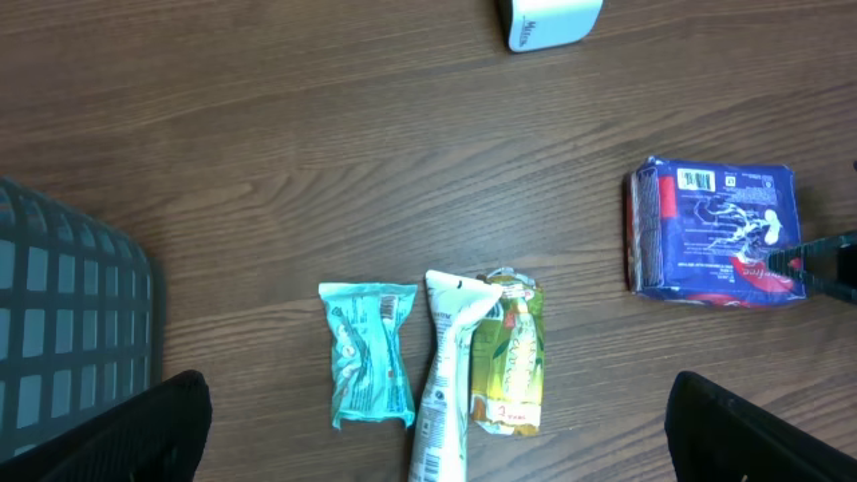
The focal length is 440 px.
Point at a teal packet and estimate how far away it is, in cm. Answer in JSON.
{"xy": [367, 307], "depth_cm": 37.9}
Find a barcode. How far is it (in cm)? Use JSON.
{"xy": [694, 180], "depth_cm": 37.5}
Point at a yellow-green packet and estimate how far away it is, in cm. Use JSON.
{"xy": [510, 332], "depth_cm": 36.4}
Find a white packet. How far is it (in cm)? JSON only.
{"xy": [462, 296], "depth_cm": 36.6}
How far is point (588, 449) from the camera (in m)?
0.391
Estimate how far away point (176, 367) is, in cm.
39.8
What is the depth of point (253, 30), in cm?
45.7
